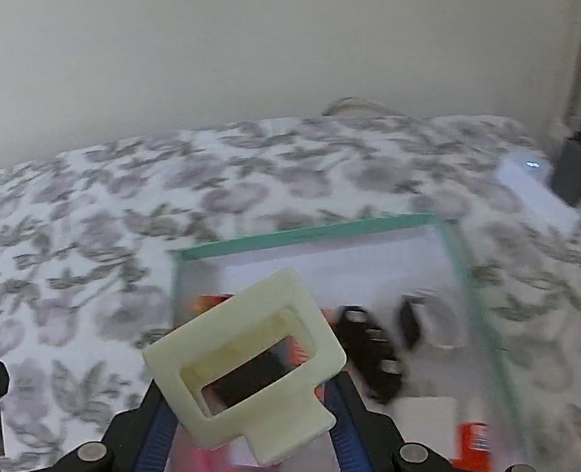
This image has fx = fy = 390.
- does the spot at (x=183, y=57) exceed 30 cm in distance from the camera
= Yes
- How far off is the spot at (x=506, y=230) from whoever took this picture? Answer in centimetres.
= 35.3
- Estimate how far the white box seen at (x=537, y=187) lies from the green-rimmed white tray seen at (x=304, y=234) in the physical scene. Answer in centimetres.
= 26.7
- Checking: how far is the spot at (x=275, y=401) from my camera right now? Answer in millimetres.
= 102
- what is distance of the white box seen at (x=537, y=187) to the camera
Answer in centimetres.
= 36.0
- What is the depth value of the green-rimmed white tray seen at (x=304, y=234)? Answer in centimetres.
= 33.2
